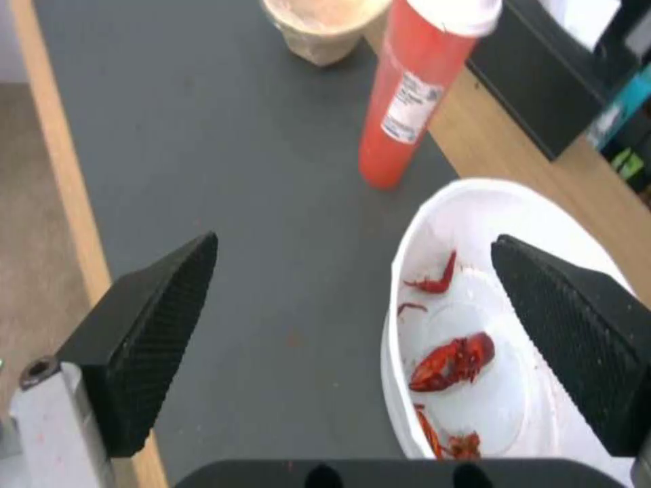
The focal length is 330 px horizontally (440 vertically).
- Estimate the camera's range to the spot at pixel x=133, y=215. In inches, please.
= 12.6
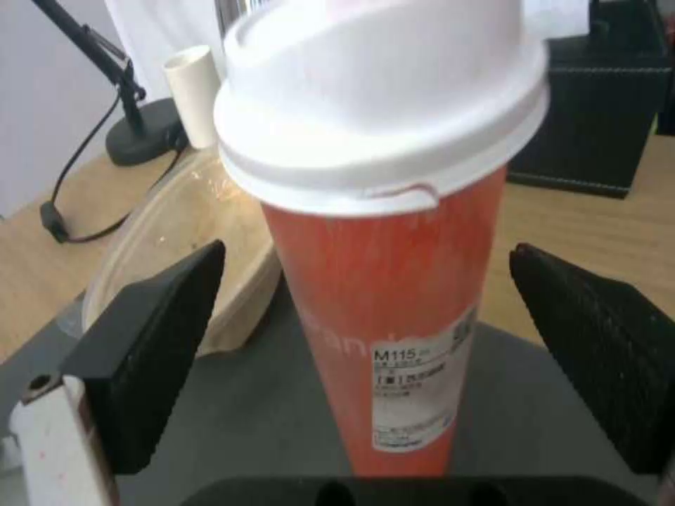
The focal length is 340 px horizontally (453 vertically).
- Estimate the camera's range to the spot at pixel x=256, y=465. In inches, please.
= 8.6
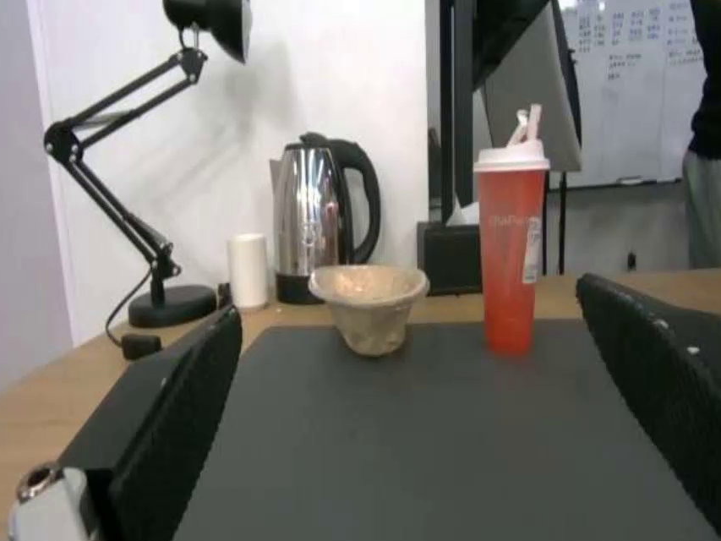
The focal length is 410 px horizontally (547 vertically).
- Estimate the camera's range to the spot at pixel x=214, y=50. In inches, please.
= 34.1
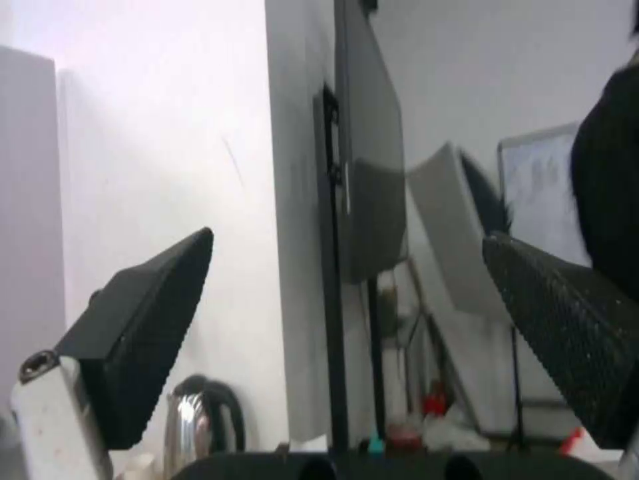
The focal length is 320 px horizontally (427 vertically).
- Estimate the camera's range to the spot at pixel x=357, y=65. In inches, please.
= 31.0
